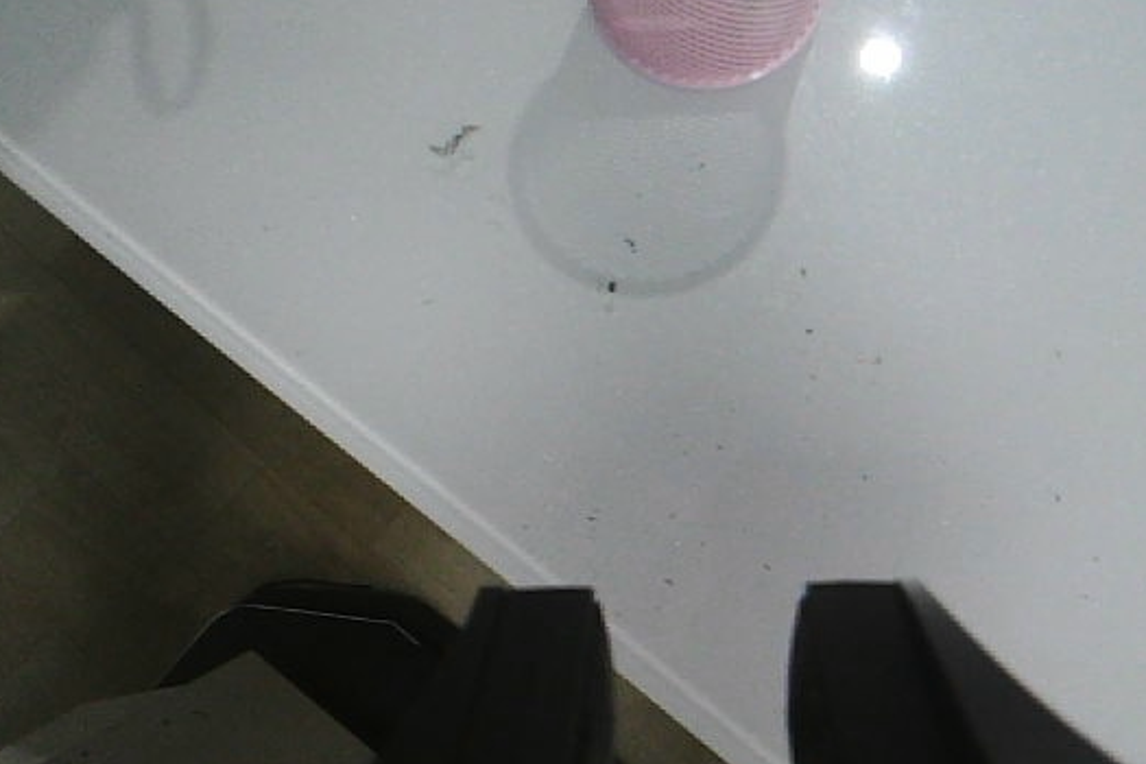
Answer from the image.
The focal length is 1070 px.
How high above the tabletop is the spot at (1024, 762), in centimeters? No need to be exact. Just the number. 24
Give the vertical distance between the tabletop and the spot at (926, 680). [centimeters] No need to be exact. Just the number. 23
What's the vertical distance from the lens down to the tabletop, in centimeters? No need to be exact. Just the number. 33
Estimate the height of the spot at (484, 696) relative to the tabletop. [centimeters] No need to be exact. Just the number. 23
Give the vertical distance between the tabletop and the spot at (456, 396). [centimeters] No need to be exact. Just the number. 0
